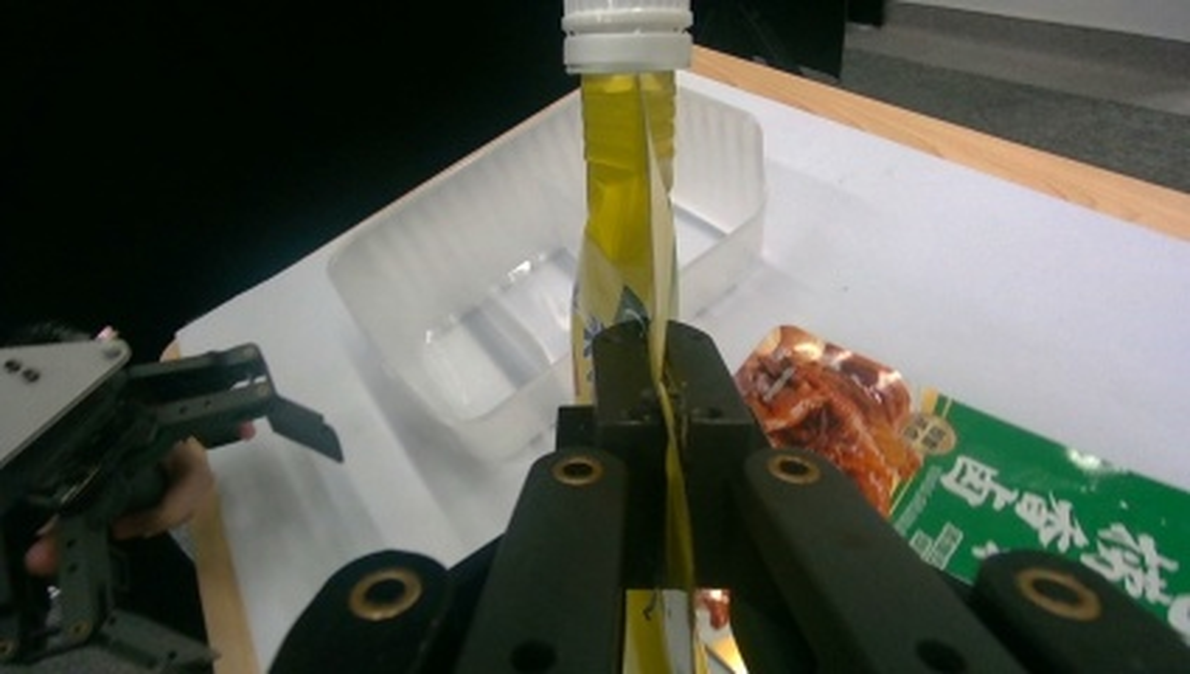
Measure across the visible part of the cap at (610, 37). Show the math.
Real span ≈ 2.0 cm
Edges: (565, 37), (691, 37)
Span in pixels = 691 − 565 = 126 px
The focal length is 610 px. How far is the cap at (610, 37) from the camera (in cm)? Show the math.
Depth = focal length × real span / span in pixels = 610 × 2.0 / 126 = 9.7 cm
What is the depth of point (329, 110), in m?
1.134
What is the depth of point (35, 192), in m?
0.940
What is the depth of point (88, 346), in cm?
23.5
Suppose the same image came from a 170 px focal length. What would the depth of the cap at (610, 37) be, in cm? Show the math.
Depth = focal length × real span / span in pixels = 170 × 2.0 / 126 = 2.7 cm
